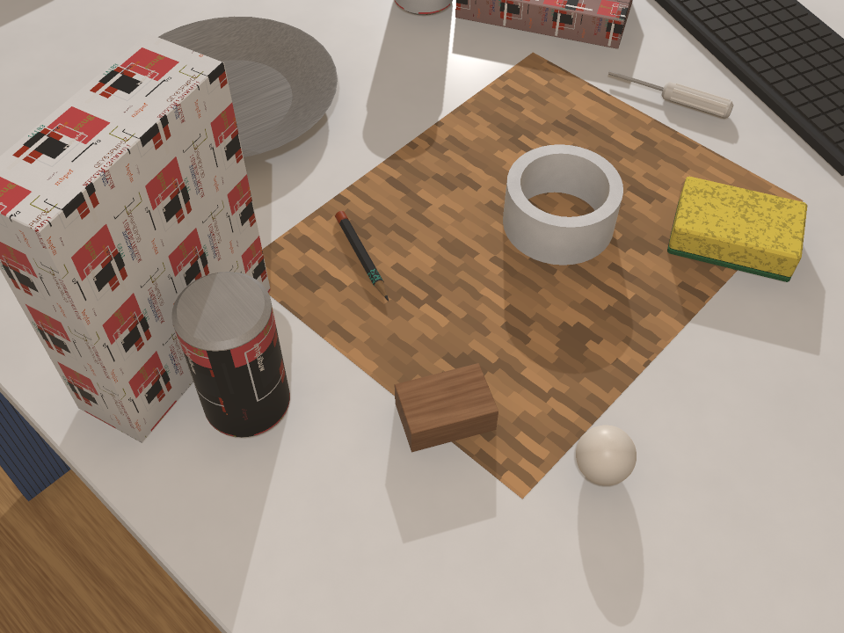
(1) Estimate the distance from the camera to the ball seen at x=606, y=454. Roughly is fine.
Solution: 25 in.
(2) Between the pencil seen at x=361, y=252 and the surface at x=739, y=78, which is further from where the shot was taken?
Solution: The surface at x=739, y=78.
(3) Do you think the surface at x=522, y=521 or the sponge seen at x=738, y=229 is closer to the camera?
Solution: The surface at x=522, y=521.
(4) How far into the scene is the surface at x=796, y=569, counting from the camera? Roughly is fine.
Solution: 25 in.
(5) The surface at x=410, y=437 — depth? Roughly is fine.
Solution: 26 in.
